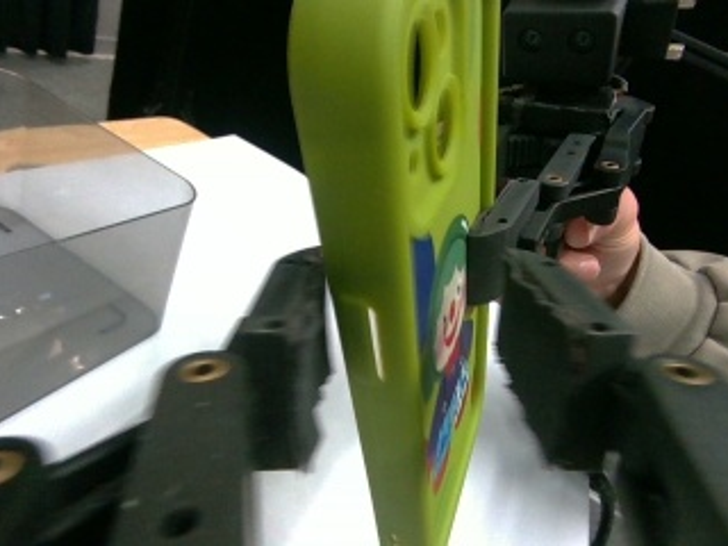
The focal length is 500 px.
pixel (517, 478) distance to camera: 33.0 centimeters.
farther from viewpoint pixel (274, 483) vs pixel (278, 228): Pixel (278, 228).
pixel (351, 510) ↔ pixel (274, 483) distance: 4.4 centimeters.
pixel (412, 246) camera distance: 7.9 centimeters.
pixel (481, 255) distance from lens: 12.8 centimeters.
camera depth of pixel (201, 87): 135.6 centimeters.
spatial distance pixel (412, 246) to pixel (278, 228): 41.9 centimeters.
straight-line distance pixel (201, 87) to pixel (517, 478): 133.2 centimeters.
